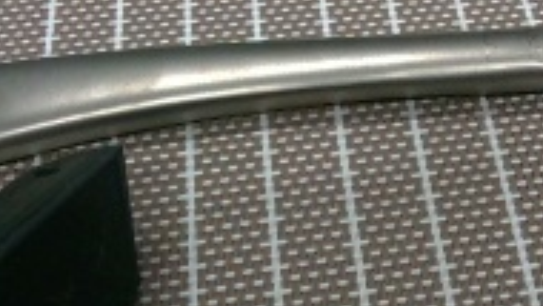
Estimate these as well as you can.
### which is deeper the spot at pixel (18,21) or the spot at pixel (287,190)
The spot at pixel (18,21)

### Can you tell how far the spot at pixel (195,281) is from the camera? Answer in centimetres. Say it as you would aloud.
Ten centimetres

### How far off is the spot at pixel (307,144) from the spot at pixel (195,281)? Answer in centimetres. Say it as you would aloud.
Three centimetres

### Tell me the distance from the camera to the spot at pixel (150,158). Answer in centimetres. Say it as you would aloud.
Eleven centimetres

